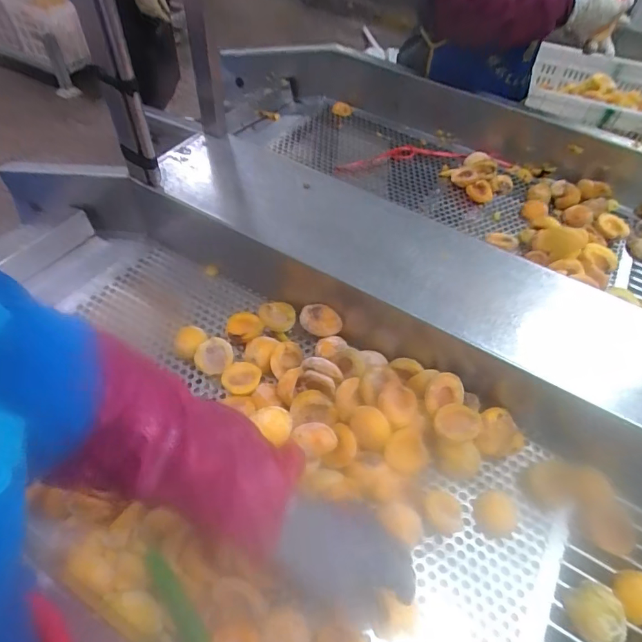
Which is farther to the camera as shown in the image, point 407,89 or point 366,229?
point 407,89

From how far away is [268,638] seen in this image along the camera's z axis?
45.3cm

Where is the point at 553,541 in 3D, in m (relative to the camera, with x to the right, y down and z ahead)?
(0.293, 0.278, 0.561)

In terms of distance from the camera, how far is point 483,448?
1.938ft

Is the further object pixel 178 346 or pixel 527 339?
pixel 178 346

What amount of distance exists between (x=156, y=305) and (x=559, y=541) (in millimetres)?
677

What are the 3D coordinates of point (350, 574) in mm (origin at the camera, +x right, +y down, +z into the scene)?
(31, 271, 476)

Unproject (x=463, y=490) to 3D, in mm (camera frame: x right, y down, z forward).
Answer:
(187, 223, 587)

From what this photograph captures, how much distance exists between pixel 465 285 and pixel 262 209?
0.344 metres

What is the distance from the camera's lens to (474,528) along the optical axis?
56.3 cm

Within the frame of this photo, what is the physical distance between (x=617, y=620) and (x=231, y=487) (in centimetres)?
48.6

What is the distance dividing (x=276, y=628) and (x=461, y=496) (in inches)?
10.83

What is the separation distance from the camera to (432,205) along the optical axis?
0.976 m

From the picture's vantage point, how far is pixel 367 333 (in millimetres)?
710

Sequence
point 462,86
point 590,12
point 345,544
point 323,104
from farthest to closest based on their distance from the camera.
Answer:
point 323,104
point 462,86
point 590,12
point 345,544

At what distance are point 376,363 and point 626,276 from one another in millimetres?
584

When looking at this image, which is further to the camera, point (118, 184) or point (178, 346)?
point (118, 184)

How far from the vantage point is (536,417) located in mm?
626

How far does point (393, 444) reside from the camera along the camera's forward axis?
0.586m

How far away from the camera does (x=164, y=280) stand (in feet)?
2.562

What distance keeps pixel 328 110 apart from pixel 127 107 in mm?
664

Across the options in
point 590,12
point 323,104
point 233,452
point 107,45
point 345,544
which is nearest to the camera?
point 233,452

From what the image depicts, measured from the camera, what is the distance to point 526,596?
52.1 cm
